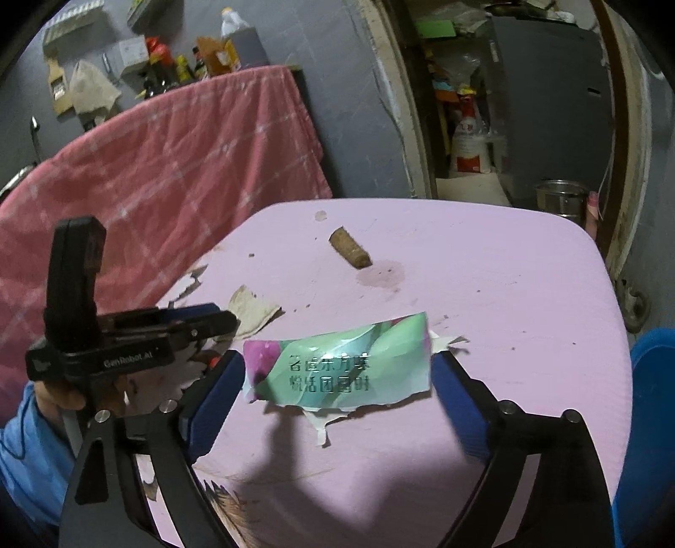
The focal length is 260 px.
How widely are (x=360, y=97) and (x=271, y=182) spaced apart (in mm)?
341

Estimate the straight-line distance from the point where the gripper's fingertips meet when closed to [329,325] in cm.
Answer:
5.0

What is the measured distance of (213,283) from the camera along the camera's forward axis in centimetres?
26.8

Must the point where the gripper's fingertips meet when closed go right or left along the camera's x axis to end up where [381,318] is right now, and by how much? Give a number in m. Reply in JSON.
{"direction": "right", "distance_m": 0.029}

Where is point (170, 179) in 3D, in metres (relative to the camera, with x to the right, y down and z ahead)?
(-0.242, -0.149, 0.303)

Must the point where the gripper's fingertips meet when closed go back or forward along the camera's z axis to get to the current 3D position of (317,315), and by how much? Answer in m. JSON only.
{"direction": "forward", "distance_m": 0.060}

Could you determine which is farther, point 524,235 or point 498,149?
point 498,149

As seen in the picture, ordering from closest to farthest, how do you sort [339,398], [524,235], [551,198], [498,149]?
1. [339,398]
2. [524,235]
3. [551,198]
4. [498,149]

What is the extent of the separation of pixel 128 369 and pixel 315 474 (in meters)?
0.12

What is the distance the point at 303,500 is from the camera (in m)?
0.09

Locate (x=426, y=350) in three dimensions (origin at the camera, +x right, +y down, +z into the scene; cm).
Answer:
(4.3, 3.2, 11.3)

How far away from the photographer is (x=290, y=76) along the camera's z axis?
1.584 ft

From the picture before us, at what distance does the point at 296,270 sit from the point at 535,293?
20.1 cm

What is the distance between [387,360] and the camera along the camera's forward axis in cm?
11.3

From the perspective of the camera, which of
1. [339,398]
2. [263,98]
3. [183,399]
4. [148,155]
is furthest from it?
[263,98]

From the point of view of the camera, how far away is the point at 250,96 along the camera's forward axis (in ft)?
1.30

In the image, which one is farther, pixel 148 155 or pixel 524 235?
pixel 148 155

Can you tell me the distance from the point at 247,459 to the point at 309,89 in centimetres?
76.9

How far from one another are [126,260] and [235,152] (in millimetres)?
261

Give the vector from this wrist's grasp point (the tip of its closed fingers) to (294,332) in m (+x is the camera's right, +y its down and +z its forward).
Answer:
(-0.030, 0.000, 0.053)

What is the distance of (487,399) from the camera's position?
6.8cm

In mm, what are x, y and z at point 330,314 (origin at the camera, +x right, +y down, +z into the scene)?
(-4, 24, 186)

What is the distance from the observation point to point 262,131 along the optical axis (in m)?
0.44

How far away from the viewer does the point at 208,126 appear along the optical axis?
1.110 ft

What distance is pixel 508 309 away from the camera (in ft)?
0.46

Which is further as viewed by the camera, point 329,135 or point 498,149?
point 498,149

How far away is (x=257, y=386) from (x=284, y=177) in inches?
18.92
